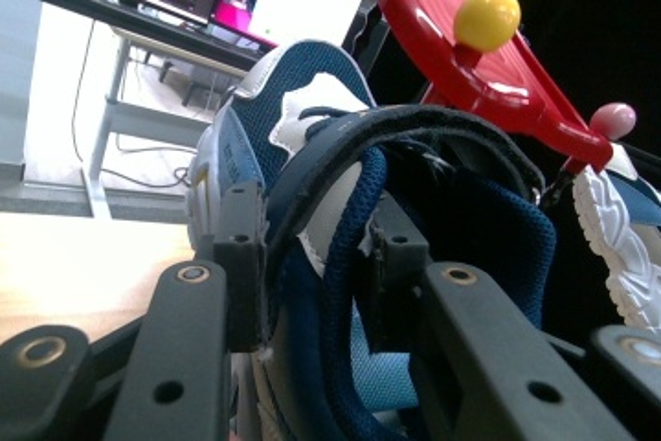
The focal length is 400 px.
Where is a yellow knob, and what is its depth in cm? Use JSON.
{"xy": [478, 28], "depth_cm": 20.6}
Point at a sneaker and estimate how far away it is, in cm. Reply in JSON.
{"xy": [621, 206], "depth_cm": 38.8}
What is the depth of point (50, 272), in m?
0.399
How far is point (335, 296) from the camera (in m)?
0.086
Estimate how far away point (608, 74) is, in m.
1.279
